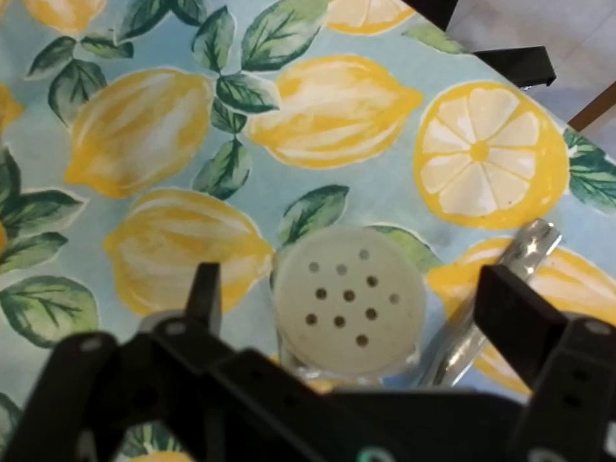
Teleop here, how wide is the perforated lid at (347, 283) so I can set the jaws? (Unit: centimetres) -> It measures about 4 cm.
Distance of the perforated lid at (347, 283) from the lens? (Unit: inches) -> About 5 in.
